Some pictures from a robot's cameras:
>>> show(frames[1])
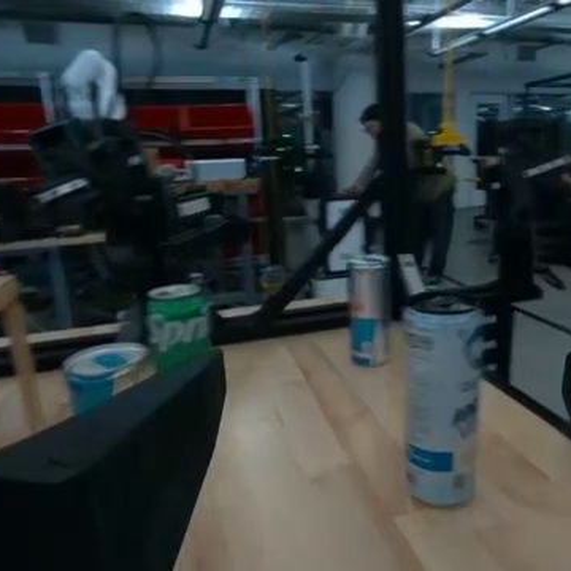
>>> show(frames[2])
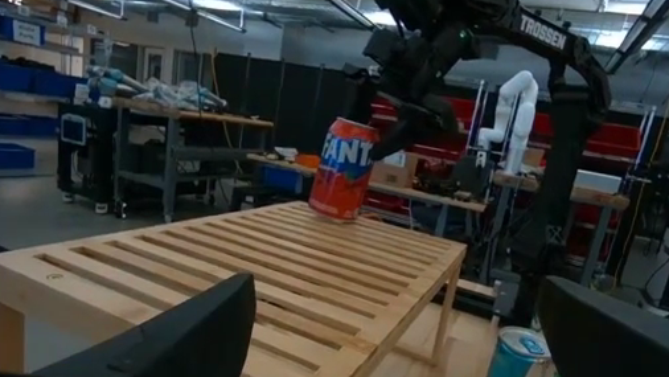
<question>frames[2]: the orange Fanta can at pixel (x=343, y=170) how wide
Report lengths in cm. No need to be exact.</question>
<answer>Maybe 6 centimetres.</answer>
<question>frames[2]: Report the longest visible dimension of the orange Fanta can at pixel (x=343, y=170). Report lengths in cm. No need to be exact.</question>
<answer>It's 12 centimetres long.</answer>
